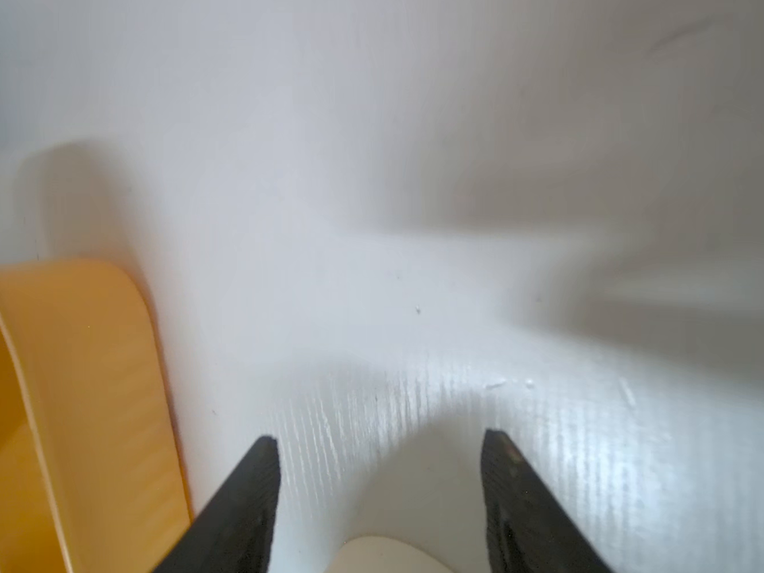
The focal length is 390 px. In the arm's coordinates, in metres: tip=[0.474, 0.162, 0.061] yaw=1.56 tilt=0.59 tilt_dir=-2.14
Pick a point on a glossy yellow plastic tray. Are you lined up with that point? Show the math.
Glossy yellow plastic tray: pixel (42, 331)
Spot straight below the gripper: (444, 373)
Error right in the image ≈ -0.182 m
Error up in the image ≈ -0.006 m (measured in the arm's xy plane; from this camera angle, the point appears above the landing spot)
Image right, in the arm's axes = (cos(yaw), sin(yaw)) = (cos(1.56), sin(1.56)) = (0.011, 1.000)
Image up, in the arm's axes = (-sin(yaw), cos(yaw)) = (-1.000, 0.011)
Move = error right * image right + error up * image up = -0.182 * (0.011, 1.000) + (-0.006) * (-1.000, 0.011) = (0.004, -0.182) m
New position = tip + move = (0.474, 0.162) + (0.004, -0.182) = (0.478, -0.020) m
Length of the move = sqrt(0.004^2 + (-0.182)^2) = 0.182 m
Lined up (within 0.02 m)? 0.182 >= 0.02, so no
